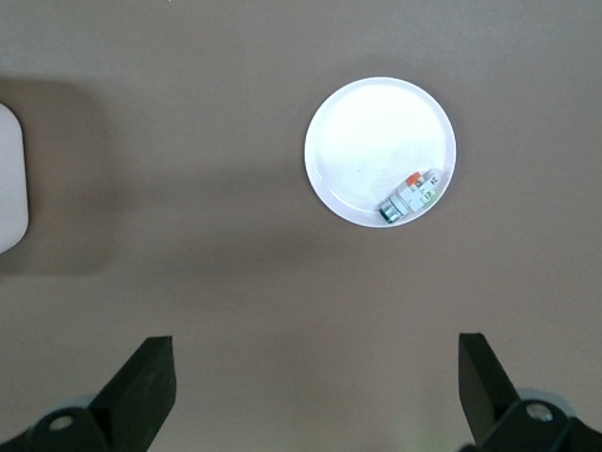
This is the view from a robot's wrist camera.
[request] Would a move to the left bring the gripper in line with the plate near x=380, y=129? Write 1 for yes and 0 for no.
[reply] 0
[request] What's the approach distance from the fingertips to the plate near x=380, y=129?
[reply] around 44.3 centimetres
